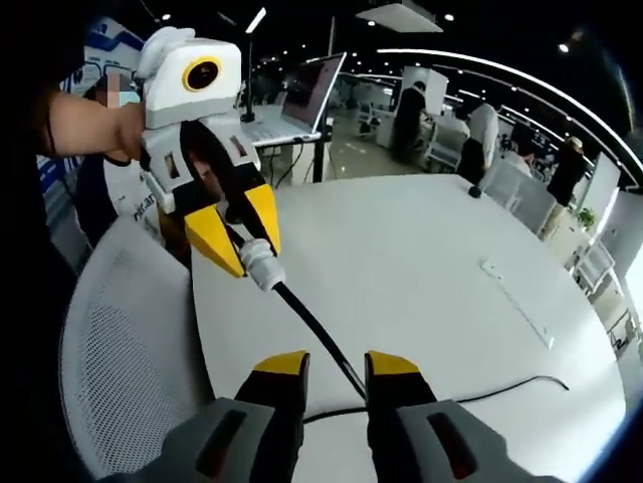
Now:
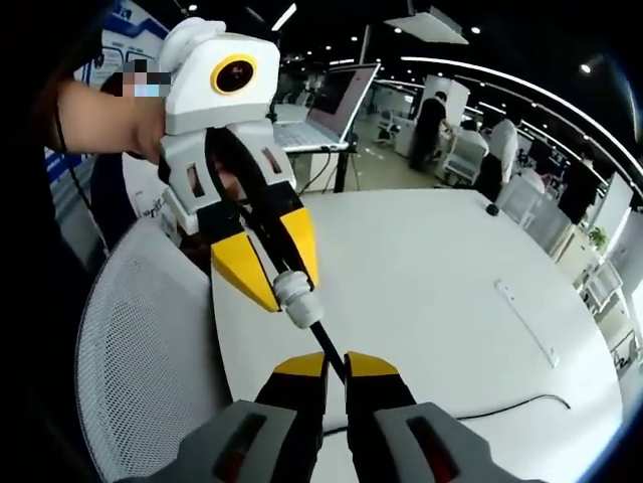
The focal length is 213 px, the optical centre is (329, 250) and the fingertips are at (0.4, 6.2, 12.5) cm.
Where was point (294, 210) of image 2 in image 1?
[258, 186]
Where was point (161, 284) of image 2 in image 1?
[142, 277]
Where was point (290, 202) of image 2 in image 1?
[254, 179]
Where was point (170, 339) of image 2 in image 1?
[152, 330]
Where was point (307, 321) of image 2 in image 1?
[269, 282]
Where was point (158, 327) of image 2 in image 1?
[140, 318]
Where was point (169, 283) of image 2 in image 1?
[150, 276]
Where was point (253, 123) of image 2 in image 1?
[221, 115]
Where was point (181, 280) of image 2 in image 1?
[162, 273]
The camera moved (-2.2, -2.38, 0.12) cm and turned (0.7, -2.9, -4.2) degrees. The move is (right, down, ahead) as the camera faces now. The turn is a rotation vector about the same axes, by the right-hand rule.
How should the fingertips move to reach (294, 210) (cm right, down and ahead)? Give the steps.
Same point in image 1: (258, 186)
Lens distortion: too large to triangulate
Depth by eye ≈ 13.2 cm
Right of the camera = (x - centre x) · depth / focal length = (294 - 329) · 13.2 / 213 = -2.2 cm
Down from the camera = (y - centre y) · depth / focal length = (210 - 250) · 13.2 / 213 = -2.5 cm
From the fingertips = (right, down, depth) - fingertips = (-2.2, -2.5, 13.2) - (0.4, 6.2, 12.5) = (-2.6, -8.7, 0.7) cm
Between the fingers? no
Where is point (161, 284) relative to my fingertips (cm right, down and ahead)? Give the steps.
Same point in image 1: (142, 277)
Lens distortion: too large to triangulate
Depth by eye ≈ 21.9 cm
Right of the camera ≈ -22.8 cm
Down from the camera ≈ 4.6 cm
From the fingertips = (right, down, depth) - fingertips = (-22.8, 4.6, 21.9) - (0.4, 6.2, 12.5) = (-23.2, -1.6, 9.4) cm
Between the fingers? no
